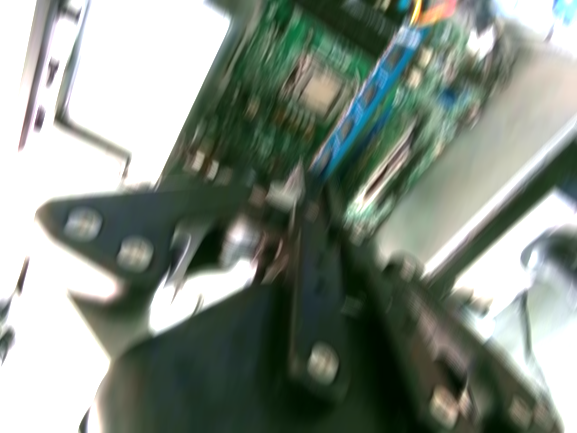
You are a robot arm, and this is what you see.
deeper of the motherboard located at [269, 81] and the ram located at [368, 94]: The motherboard.
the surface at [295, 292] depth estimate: 79 mm.
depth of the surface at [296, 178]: 156 mm.
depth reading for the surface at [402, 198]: 441 mm.
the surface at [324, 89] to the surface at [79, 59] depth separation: 140 mm.
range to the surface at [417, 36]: 143 mm.
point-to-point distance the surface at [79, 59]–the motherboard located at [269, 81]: 189 mm.
